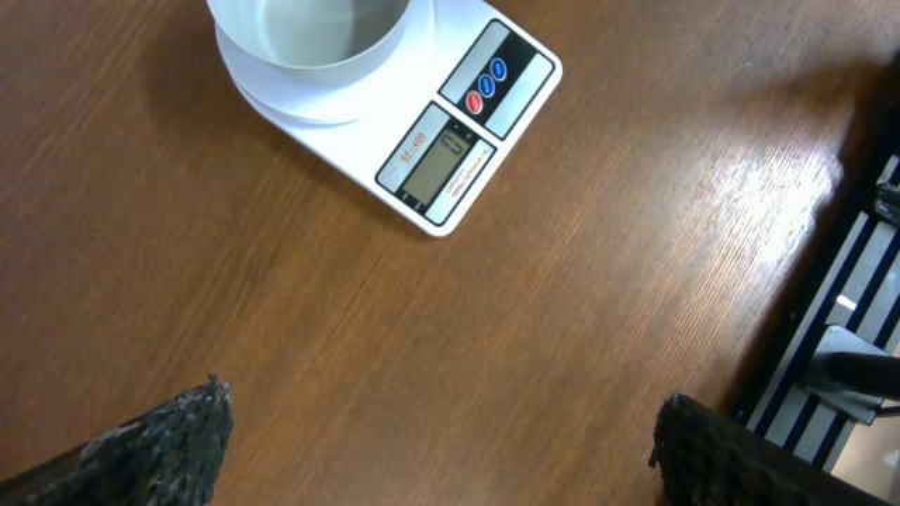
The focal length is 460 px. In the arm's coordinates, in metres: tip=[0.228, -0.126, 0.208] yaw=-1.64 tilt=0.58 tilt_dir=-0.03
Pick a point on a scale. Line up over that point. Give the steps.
Scale: pixel (416, 128)
Going straight down, the gripper lands at: (457, 341)
Gap right in the image ≈ -0.029 m
Gap up in the image ≈ 0.141 m
Image right, in the arm's axes = (cos(yaw), sin(yaw)) = (cos(-1.64), sin(-1.64)) = (-0.069, -0.998)
Image up, in the arm's axes = (-sin(yaw), cos(yaw)) = (0.998, -0.069)
Move = gap right × image right + gap up × image up = -0.029 × (-0.069, -0.998) + 0.141 × (0.998, -0.069) = (0.143, 0.019) m
Target = tip + move = (0.228, -0.126) + (0.143, 0.019) = (0.371, -0.107) m
Length of the move = √(0.143² + 0.019²) = 0.144 m
Lined up before the move (within 0.02 m)? 0.144 ≥ 0.02, so no
